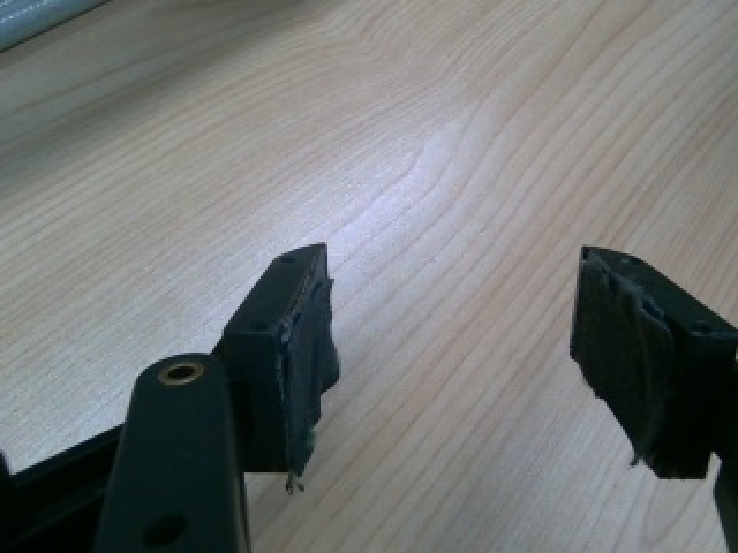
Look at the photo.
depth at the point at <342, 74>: 18 centimeters
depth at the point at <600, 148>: 19 centimeters
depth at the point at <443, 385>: 14 centimeters
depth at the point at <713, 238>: 18 centimeters
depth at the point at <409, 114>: 18 centimeters
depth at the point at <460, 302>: 15 centimeters
